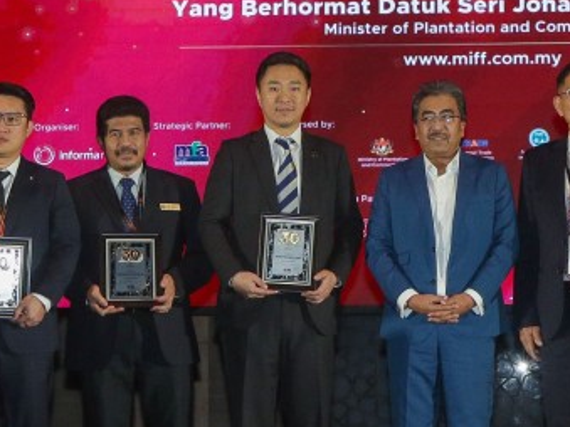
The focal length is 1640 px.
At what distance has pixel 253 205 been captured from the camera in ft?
17.8

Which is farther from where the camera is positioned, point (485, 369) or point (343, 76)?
point (343, 76)

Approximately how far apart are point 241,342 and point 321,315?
0.28m

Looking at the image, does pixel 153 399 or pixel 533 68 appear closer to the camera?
pixel 153 399

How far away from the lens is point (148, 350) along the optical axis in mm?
5417

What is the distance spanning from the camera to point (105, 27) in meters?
6.56

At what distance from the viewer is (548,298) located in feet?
17.6

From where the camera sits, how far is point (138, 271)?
17.4 feet

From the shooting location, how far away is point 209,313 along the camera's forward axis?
6584mm

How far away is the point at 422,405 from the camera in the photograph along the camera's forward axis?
212 inches

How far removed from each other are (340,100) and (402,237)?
3.72ft

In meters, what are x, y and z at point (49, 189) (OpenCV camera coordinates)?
(-0.78, -0.08, 5.45)

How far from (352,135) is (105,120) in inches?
50.0

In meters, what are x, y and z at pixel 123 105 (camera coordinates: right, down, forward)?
(-0.54, -0.36, 5.47)

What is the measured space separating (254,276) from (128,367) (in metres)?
0.54

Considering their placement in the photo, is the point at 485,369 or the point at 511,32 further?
the point at 511,32

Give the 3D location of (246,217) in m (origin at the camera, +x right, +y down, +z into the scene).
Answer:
(-0.13, 0.01, 5.42)

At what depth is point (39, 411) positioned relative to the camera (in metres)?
5.41

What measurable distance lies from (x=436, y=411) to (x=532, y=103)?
4.87 feet

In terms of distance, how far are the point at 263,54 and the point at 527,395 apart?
1.69 metres

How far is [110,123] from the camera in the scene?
18.0ft
